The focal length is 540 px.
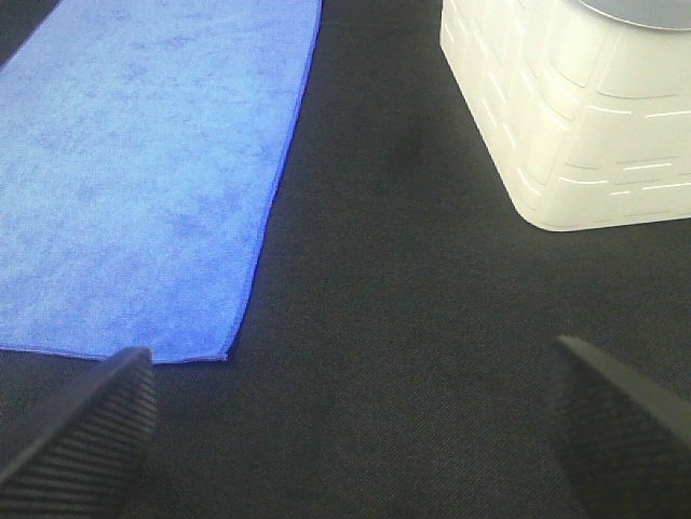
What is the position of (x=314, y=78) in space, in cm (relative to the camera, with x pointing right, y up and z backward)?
(-3.3, 17.3, -57.7)

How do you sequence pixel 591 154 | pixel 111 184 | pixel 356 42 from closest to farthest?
pixel 591 154 → pixel 111 184 → pixel 356 42

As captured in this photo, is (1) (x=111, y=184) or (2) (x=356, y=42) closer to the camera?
(1) (x=111, y=184)

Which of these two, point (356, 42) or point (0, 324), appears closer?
point (0, 324)

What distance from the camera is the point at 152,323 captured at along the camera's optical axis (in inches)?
15.60

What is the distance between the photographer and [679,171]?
0.386 meters

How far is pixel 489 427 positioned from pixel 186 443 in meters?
0.193

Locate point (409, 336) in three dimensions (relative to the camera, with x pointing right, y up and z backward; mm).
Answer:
(46, -69, -390)

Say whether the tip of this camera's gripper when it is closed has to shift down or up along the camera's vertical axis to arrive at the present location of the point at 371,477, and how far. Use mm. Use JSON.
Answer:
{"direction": "down", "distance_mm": 113}

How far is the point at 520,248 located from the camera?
437 millimetres

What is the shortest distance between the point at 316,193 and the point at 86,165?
0.212 m

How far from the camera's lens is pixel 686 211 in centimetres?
43.4

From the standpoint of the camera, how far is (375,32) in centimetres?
63.3

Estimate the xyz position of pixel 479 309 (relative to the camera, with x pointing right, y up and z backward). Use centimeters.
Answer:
(10.0, -5.1, -40.2)

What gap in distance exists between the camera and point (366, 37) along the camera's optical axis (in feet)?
2.056

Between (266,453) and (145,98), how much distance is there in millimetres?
380

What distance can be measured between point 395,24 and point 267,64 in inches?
6.59

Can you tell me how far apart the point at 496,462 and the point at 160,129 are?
412 millimetres

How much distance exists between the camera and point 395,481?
330 mm

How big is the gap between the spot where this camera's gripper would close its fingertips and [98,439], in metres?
0.050

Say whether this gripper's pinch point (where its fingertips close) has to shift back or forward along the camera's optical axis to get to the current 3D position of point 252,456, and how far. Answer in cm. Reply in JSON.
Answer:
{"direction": "forward", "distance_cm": 21.9}

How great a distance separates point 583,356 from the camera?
10.5 cm

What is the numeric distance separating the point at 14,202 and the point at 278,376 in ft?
0.936

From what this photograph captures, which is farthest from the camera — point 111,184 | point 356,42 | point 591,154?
point 356,42

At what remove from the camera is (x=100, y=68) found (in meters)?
0.578

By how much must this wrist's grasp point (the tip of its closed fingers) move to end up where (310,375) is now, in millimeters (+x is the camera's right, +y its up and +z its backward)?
(-24, -61, -251)

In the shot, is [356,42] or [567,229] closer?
[567,229]
